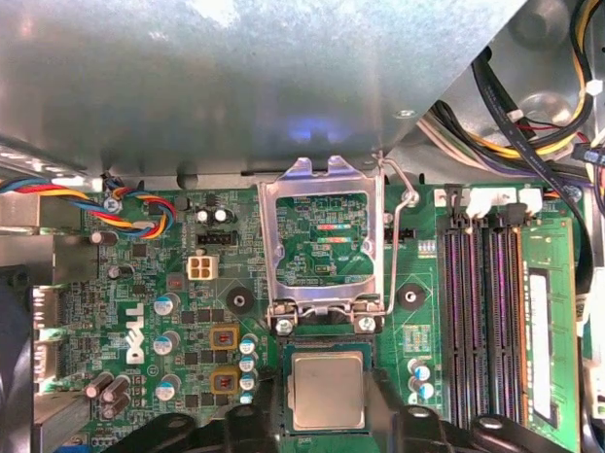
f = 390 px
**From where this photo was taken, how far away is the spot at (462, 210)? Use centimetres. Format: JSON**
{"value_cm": 16.2}

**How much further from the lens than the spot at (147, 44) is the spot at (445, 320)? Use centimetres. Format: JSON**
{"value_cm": 9.8}

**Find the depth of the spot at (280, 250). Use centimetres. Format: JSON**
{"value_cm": 15.5}

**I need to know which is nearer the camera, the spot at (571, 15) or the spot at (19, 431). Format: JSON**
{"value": "spot at (19, 431)"}

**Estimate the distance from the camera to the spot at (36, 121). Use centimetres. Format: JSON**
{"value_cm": 10.4}

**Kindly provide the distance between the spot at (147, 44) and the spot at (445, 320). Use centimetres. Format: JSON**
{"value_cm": 15.0}

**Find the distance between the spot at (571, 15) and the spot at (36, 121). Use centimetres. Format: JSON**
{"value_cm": 23.2}

